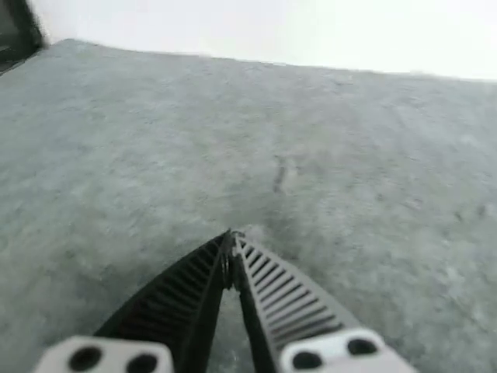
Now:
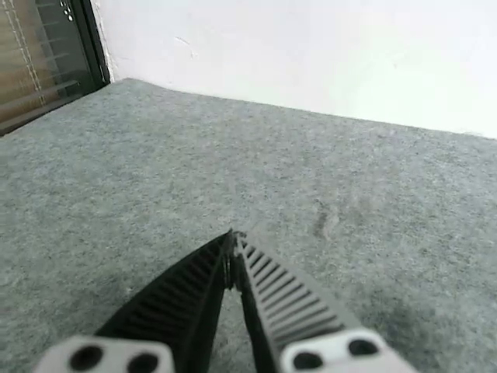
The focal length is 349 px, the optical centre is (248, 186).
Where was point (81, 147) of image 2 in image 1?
[26, 118]
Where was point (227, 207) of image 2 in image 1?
[188, 171]
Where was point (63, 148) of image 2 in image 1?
[5, 121]
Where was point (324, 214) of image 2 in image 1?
[284, 169]
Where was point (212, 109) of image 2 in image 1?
[165, 66]
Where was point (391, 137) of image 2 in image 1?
[349, 83]
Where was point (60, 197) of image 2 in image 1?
[8, 173]
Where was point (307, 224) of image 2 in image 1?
[267, 180]
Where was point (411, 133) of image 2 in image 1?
[370, 77]
